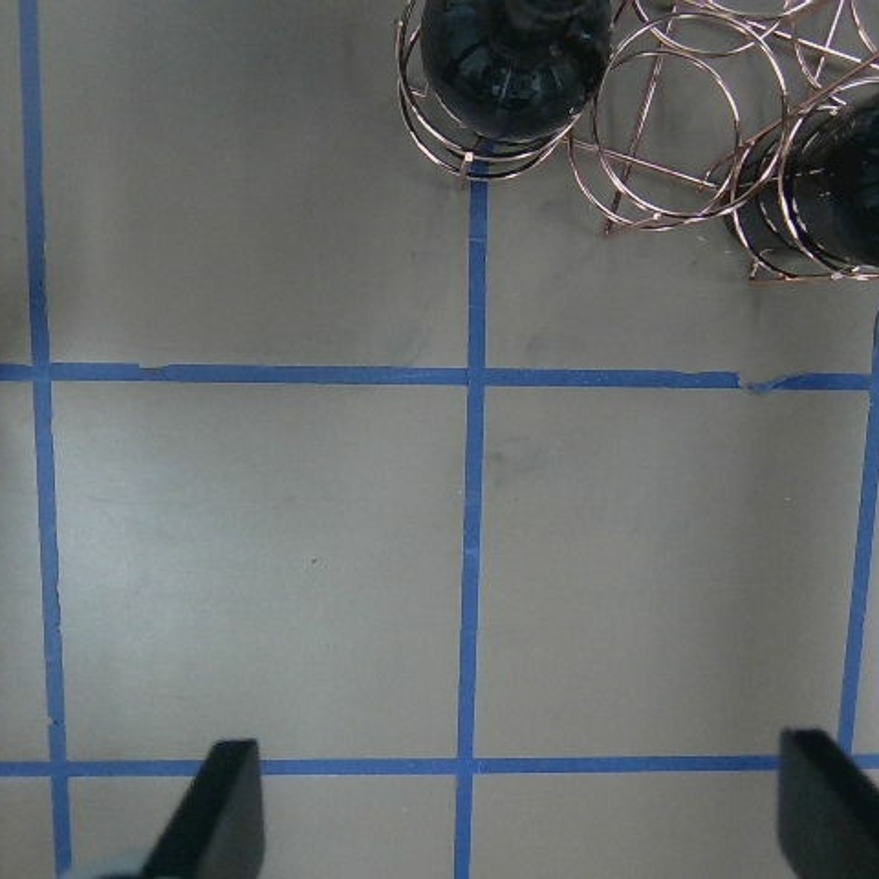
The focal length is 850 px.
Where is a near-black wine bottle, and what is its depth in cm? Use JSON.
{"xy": [513, 68], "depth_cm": 29.3}
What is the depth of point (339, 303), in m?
0.474
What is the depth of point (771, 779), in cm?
52.9
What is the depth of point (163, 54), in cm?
45.0
